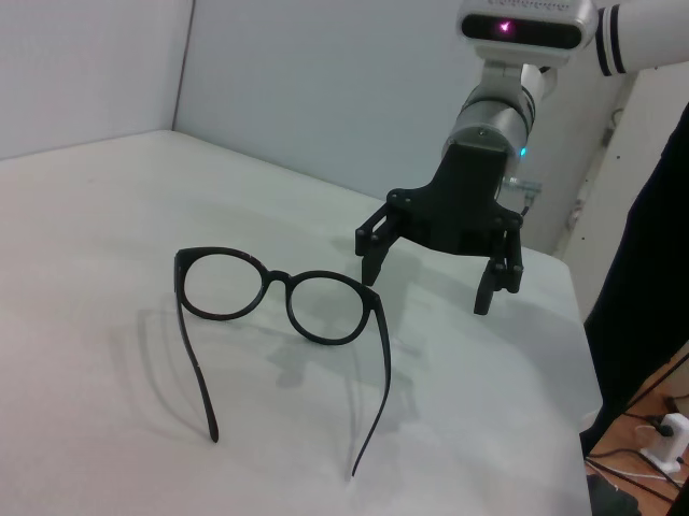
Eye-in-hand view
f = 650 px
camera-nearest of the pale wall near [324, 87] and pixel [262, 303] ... Pixel [262, 303].
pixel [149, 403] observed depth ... 365 mm.
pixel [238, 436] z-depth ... 358 mm.
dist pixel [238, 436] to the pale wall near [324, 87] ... 610 mm.
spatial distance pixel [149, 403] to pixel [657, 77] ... 1711 mm.
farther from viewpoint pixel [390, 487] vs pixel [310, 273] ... Pixel [310, 273].
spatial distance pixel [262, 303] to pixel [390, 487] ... 203 mm.
